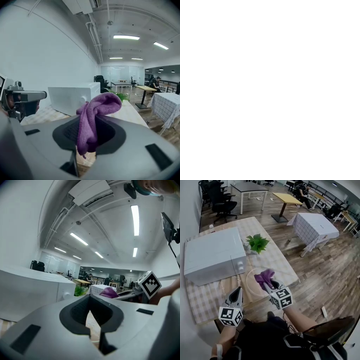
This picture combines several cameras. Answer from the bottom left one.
depth to the cloth at x=108, y=293	0.21 m
distance camera to the point at x=76, y=277	6.17 m
range to the point at x=101, y=235	2.91 m
depth of the point at x=64, y=269	5.47 m
line length the cloth at x=108, y=293 to the point at x=64, y=269	6.02 m
the point at x=50, y=263 vs the point at x=70, y=249 nearer camera	The point at x=50, y=263
